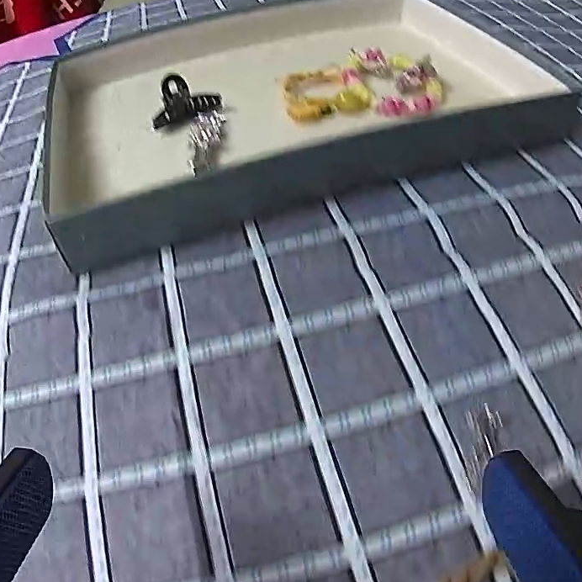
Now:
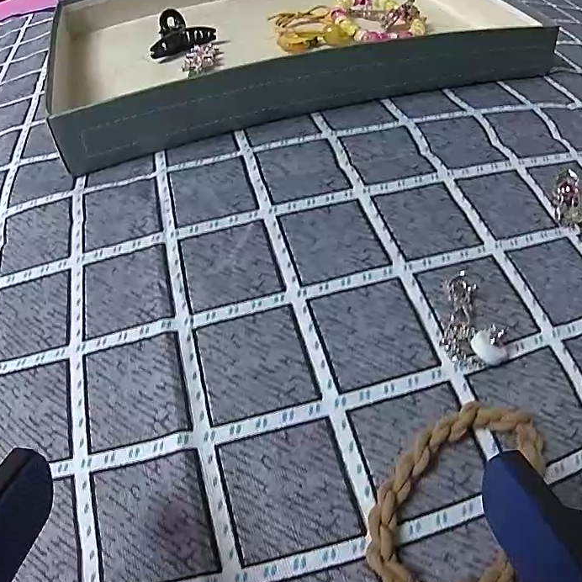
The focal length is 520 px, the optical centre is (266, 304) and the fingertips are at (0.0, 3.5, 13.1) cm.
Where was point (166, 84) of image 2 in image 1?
[170, 182]
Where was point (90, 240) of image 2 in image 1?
[98, 358]
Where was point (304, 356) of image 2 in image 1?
[324, 497]
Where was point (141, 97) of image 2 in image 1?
[144, 197]
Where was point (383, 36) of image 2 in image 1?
[400, 104]
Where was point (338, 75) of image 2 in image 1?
[353, 157]
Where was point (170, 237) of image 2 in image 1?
[182, 358]
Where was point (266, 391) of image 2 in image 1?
[286, 537]
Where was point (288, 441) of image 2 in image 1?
out of view
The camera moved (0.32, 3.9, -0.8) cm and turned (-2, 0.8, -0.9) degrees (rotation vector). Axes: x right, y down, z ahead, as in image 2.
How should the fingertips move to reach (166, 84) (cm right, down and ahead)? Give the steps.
Same point in image 1: (170, 182)
Lens distortion: too large to triangulate
Estimated depth ≈ 21.0 cm
Right of the camera ≈ -4.4 cm
Down from the camera ≈ -9.6 cm
Offset = (right, down, depth) - fingertips = (-4.4, -9.6, 21.0) - (0.0, 3.5, 13.1) = (-4.4, -13.1, 7.9) cm
Between the fingers? no
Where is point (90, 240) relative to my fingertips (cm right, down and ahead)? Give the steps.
Same point in image 1: (98, 358)
Lens distortion: small
With the camera's turn undone = (98, 358) rotated by (2, -0.8, 0.9) degrees = (90, 337)
Shift in y = 337 - 240 = 97 px
Pixels from centre = 337 - 304 = 33 px
Depth = (focal length · move down - pixels from centre · move ahead) / shift = (520 · 3.9 - 33 · (-0.8)) / 97 = (2028 - (-26.4)) / 97 = 2054.4 / 97 = 21.2 cm
Right of the camera ≈ -7.5 cm
Down from the camera ≈ -2.8 cm
Offset = (right, down, depth) - fingertips = (-7.5, -2.8, 21.2) - (0.0, 3.5, 13.1) = (-7.5, -6.3, 8.1) cm
Between the fingers? no
